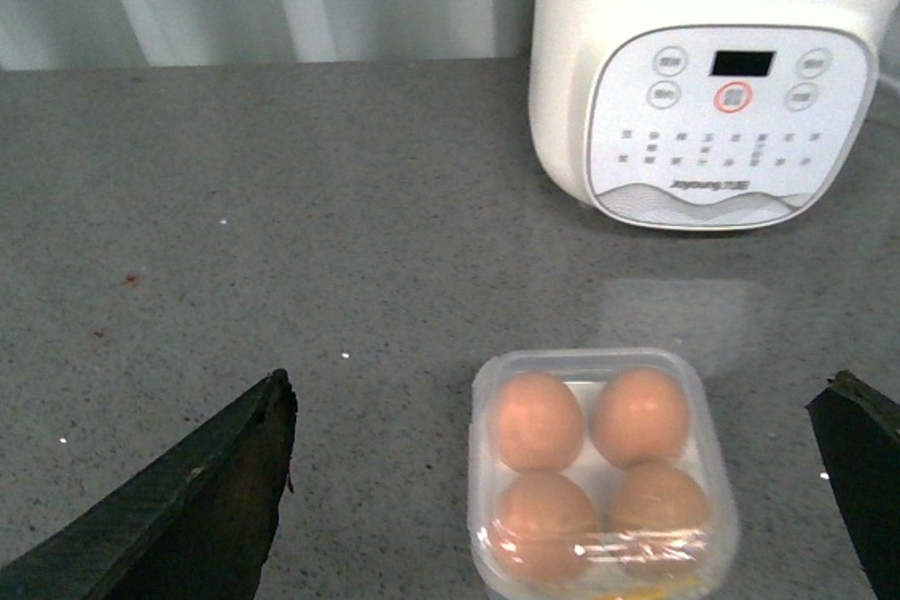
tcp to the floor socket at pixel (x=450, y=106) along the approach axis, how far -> The camera can't see the floor socket from here.
